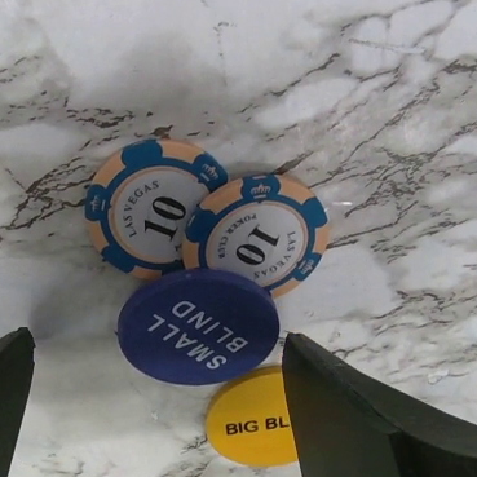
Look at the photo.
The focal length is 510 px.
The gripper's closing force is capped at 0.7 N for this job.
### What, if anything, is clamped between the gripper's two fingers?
Nothing appears to be clamped

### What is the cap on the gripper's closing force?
The closing force is capped at 0.7 N.

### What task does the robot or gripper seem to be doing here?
Picking up or sorting poker pieces

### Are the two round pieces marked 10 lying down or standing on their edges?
Lying down

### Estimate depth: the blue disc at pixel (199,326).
14.6 cm

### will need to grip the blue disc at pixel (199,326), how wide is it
4.7 cm

